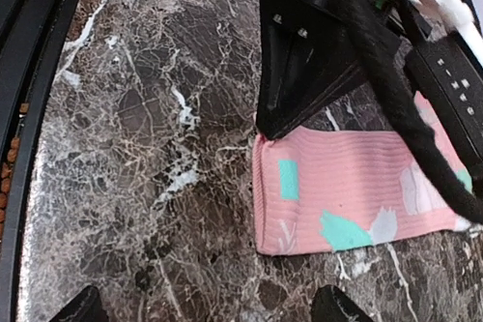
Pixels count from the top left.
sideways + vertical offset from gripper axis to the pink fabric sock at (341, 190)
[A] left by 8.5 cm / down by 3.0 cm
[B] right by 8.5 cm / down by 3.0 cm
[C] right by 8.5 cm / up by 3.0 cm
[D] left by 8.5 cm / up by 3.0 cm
B
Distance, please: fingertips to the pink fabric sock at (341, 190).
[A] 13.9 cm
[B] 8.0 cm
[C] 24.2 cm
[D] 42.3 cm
A
